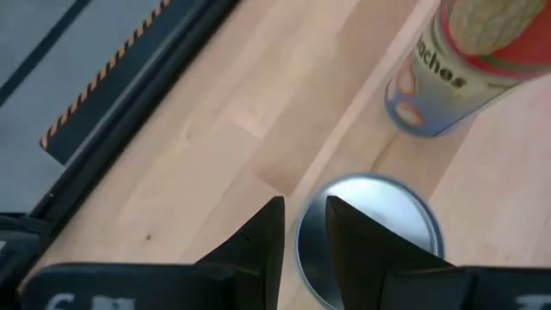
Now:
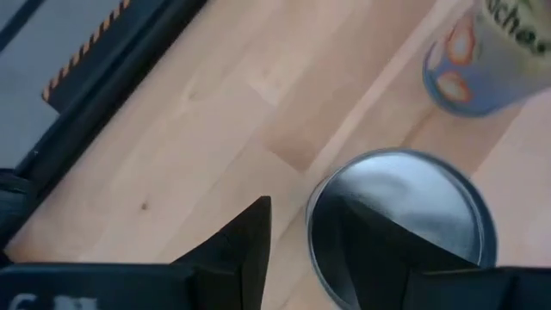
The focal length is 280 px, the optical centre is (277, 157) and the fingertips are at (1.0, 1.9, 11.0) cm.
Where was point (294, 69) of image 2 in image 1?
[275, 106]
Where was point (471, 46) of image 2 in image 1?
[413, 82]
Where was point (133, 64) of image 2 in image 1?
[135, 112]
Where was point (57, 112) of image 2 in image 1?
[59, 162]
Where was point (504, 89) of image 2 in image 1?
[445, 114]
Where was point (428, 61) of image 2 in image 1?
[387, 93]
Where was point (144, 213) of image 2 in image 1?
[149, 243]
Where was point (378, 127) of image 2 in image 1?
[351, 151]
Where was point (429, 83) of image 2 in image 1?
[390, 111]
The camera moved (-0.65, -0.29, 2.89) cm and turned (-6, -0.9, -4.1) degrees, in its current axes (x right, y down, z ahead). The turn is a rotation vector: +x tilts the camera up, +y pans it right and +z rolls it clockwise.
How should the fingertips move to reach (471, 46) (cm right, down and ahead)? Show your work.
In image 1: (413, 82)
Lens distortion: small
Without the rotation = (413, 82) rotated by (6, 0.9, 4.1) degrees = (429, 59)
Shift in x = 429 − 471 = -42 px
Pixels from centre = 429 − 277 = 152 px
Depth = (focal length × move right − pixels from centre × move ahead) ÷ shift = (280 × (-0.65) − 152 × 2.89) ÷ (-42) = (-182 − 439.28) ÷ (-42) = -621.28 ÷ (-42) = 14.8 cm
Right of the camera ≈ 10.4 cm
Down from the camera ≈ -6.0 cm
From the fingertips = (right, down, depth) − fingertips = (10.4, -6.0, 14.8) − (1.0, 1.9, 11.0) = (9.4, -7.9, 3.8) cm
Would closing now pinch that exact spot? no
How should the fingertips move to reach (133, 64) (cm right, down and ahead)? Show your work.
In image 1: (135, 112)
Lens distortion: small
Without the rotation = (135, 112) rotated by (6, 0.9, 4.1) degrees = (142, 72)
Shift in x = 142 − 133 = 9 px, too small to triangulate
Estimated depth ≈ 21.5 cm
Right of the camera ≈ -11.3 cm
Down from the camera ≈ -7.3 cm
From the fingertips = (right, down, depth) − fingertips = (-11.3, -7.3, 21.5) − (1.0, 1.9, 11.0) = (-12.3, -9.2, 10.5) cm
Would closing now pinch that exact spot? no
